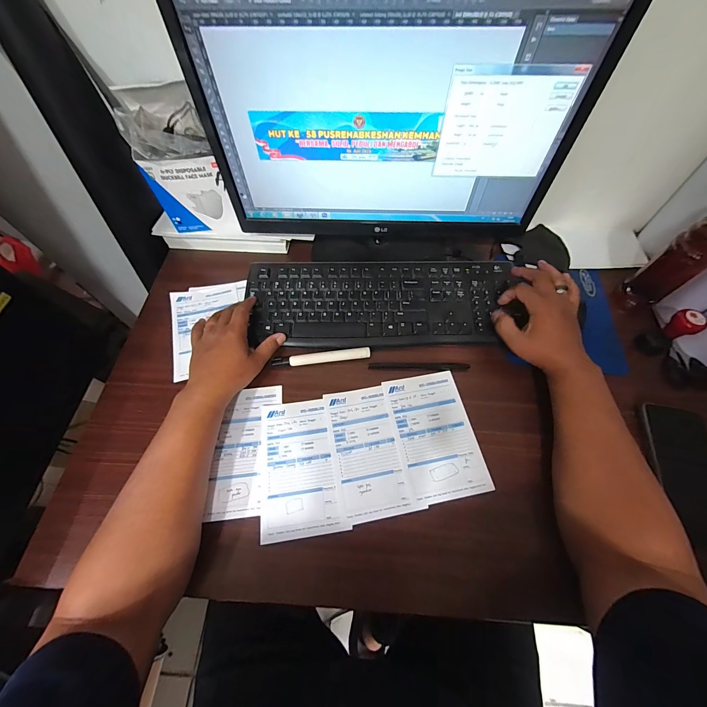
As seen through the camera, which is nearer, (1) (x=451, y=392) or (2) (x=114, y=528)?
(2) (x=114, y=528)

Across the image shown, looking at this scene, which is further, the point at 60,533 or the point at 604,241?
the point at 604,241

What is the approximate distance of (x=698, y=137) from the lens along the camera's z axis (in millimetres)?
432

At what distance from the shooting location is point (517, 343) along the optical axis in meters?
0.41

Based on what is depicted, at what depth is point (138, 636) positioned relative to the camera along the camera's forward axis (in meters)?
0.27

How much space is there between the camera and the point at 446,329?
456 millimetres

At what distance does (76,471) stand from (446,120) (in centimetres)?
62.3

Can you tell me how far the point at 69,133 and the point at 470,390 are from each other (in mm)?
662

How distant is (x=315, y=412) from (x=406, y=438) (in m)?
0.13

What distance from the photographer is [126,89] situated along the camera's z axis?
1.280 feet

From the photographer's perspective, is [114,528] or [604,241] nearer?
[114,528]

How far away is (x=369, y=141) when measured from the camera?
364mm

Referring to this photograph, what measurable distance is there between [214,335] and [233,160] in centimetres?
23.0

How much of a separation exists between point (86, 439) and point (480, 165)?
0.62m

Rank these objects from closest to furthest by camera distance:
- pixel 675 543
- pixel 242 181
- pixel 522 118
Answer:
pixel 675 543 → pixel 522 118 → pixel 242 181

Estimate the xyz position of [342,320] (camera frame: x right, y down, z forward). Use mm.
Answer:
(-17, -51, 465)

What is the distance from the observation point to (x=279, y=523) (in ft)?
1.16

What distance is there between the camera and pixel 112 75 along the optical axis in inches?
15.81

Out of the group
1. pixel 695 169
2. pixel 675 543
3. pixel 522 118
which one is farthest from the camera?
pixel 695 169

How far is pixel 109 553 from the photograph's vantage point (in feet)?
0.91

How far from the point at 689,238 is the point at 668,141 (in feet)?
0.53

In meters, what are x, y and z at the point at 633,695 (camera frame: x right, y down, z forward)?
(0.208, 0.254, 0.223)

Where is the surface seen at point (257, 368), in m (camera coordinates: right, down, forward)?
(-0.131, 0.021, 0.408)
